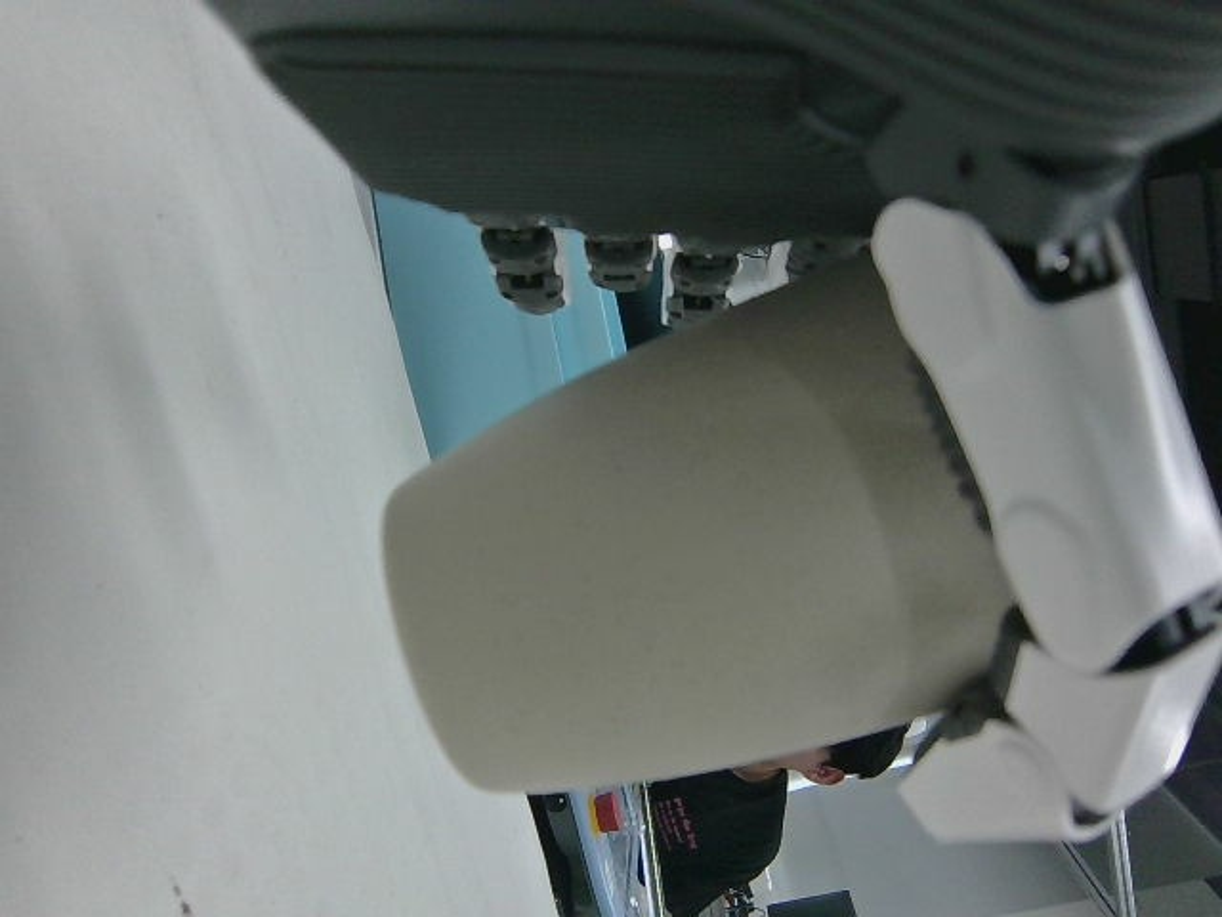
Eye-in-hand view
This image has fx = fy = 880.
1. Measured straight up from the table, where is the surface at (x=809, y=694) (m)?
Its height is 0.162 m.
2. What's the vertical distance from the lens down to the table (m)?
The camera is at 0.155 m.
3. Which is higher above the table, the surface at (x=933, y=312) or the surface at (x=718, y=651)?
The surface at (x=933, y=312) is higher.
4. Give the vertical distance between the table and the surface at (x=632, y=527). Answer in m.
It's 0.145 m up.
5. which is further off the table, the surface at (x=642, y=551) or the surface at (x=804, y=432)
The surface at (x=804, y=432) is higher.
